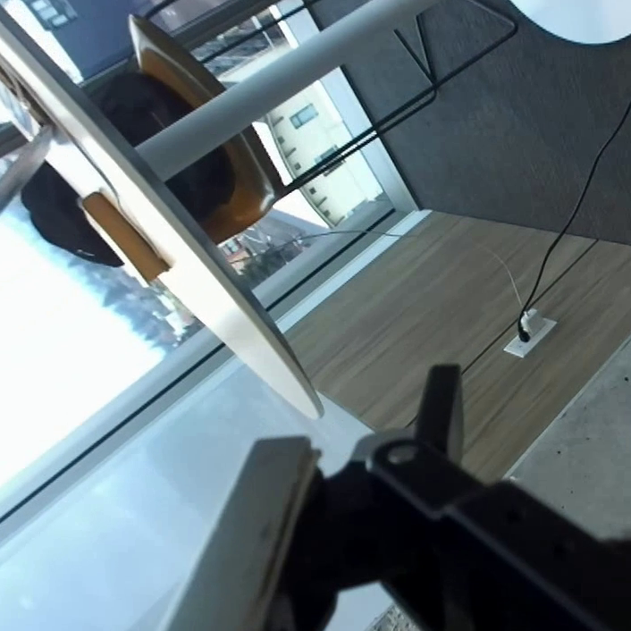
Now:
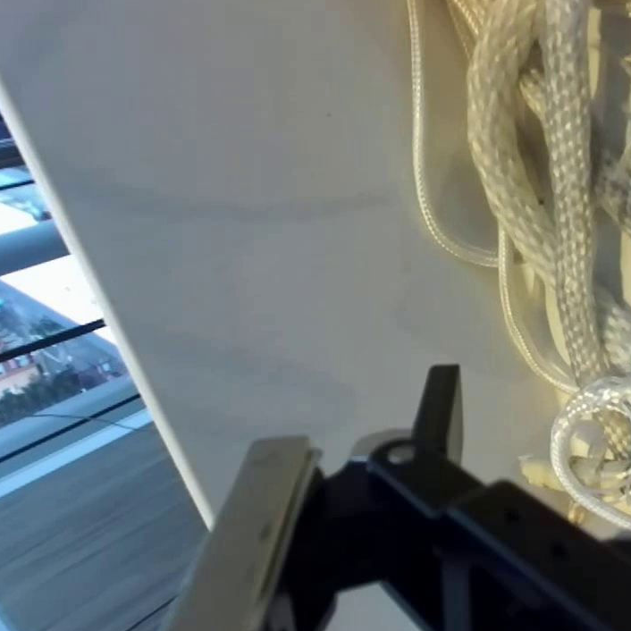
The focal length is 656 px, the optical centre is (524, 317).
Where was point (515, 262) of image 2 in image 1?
out of view
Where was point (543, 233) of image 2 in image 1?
out of view
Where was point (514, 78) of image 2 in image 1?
out of view
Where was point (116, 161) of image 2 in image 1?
out of view
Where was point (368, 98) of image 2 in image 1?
out of view
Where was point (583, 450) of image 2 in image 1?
out of view
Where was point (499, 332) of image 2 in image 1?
out of view
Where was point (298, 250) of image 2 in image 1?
out of view
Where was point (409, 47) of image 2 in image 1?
out of view
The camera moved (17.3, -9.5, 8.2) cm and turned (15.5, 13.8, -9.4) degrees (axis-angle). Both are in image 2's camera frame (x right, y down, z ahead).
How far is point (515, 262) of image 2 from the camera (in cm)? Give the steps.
In image 1: out of view, so can't triangulate
Depth ≈ 27.2 cm
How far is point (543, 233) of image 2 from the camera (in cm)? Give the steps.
In image 1: out of view, so can't triangulate
Depth ≈ 24.6 cm
